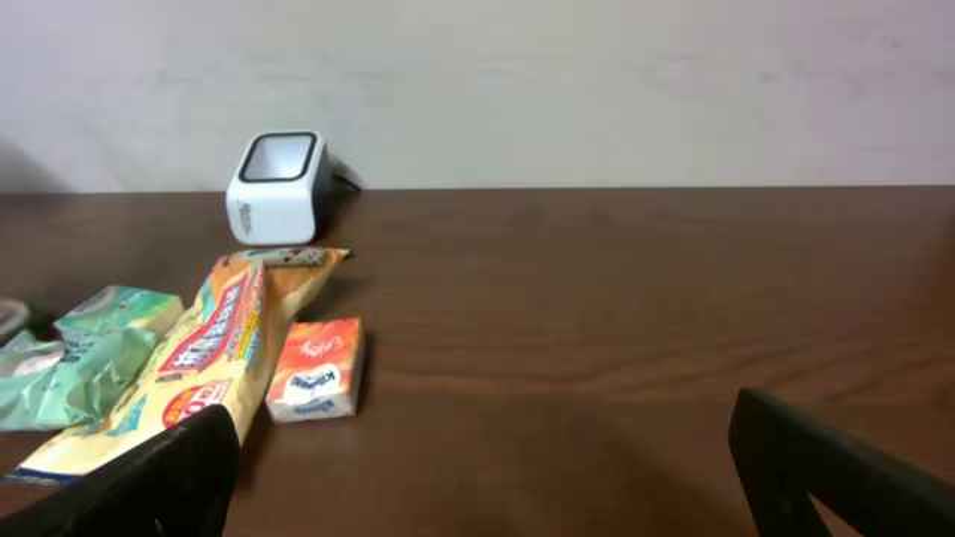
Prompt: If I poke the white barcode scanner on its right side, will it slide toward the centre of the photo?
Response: no

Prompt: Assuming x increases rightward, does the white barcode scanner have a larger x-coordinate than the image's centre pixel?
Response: no

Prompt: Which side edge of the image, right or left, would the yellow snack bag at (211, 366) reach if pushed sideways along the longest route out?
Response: right

